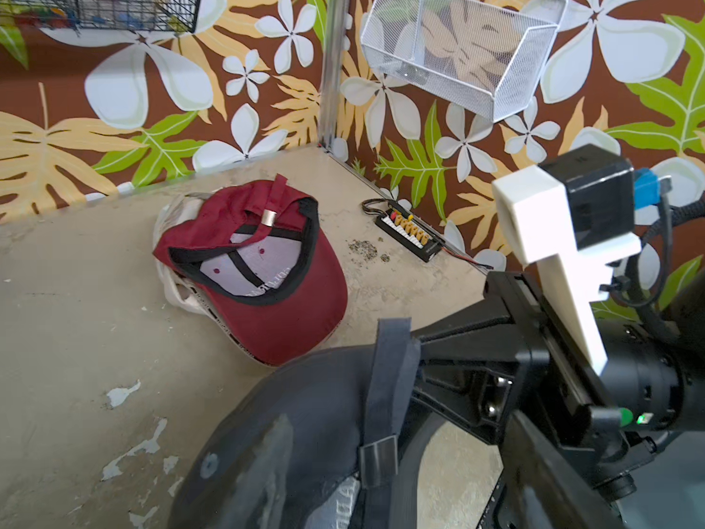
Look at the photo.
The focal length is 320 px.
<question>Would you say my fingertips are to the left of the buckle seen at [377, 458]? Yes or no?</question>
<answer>No.</answer>
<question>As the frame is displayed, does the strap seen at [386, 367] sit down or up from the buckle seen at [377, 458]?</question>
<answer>Up.</answer>
